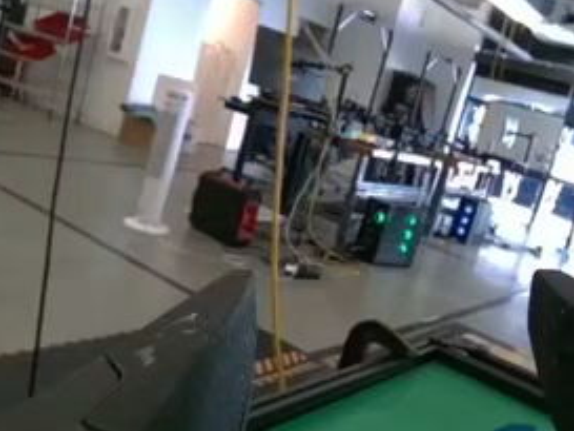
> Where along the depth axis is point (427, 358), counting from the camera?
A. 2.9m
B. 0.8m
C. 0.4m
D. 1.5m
B.
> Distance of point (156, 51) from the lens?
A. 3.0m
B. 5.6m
B.
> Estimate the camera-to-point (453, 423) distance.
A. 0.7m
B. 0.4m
A.
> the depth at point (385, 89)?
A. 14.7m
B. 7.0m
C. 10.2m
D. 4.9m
D.
